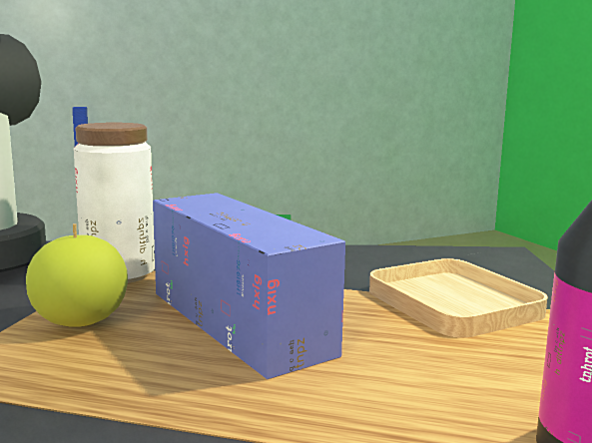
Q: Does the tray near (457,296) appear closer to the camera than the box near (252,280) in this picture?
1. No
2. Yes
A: 1
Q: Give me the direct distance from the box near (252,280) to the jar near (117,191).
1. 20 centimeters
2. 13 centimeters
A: 1
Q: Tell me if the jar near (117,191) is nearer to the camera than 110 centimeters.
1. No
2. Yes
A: 2
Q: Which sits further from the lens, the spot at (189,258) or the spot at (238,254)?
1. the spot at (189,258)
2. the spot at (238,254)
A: 1
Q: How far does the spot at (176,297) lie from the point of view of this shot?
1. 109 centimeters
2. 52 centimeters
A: 2
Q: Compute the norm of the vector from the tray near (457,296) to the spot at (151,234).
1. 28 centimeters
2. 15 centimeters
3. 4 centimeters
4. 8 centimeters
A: 1
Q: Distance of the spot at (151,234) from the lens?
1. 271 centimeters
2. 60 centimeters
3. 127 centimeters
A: 2
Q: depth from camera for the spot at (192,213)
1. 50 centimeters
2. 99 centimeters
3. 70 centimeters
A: 1
